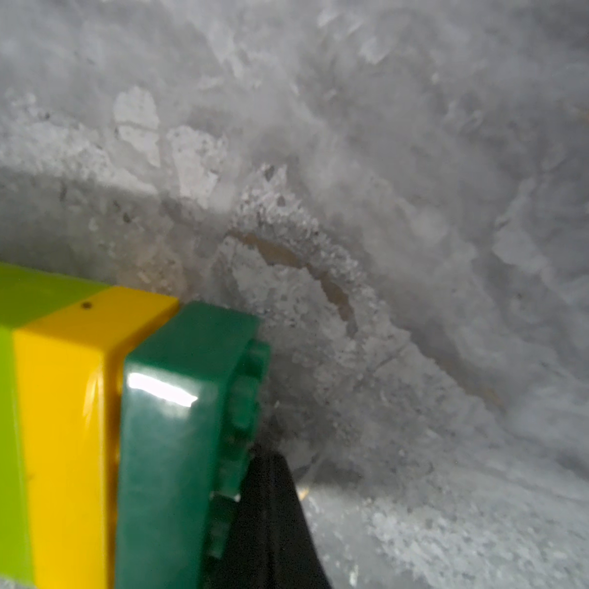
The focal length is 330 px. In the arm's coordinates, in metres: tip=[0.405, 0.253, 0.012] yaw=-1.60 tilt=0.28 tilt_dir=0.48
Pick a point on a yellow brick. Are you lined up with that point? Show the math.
Yellow brick: at (71, 348)
Spot straight below the gripper: (275, 469)
Gap right in the image ≈ -0.035 m
Gap up in the image ≈ 0.046 m
Image right, in the arm's axes = (cos(yaw), sin(yaw)) = (cos(-1.60), sin(-1.60)) = (-0.029, -1.000)
Image up, in the arm's axes = (-sin(yaw), cos(yaw)) = (1.000, -0.029)
Move = gap right × image right + gap up × image up = -0.035 × (-0.029, -1.000) + 0.046 × (1.000, -0.029) = (0.047, 0.034) m
Target = tip + move = (0.405, 0.253) + (0.047, 0.034) = (0.452, 0.287) m
Distance to move = √(0.047² + 0.034²) = 0.058 m
Lined up (within 0.02 m)? 0.058 ≥ 0.02, so no
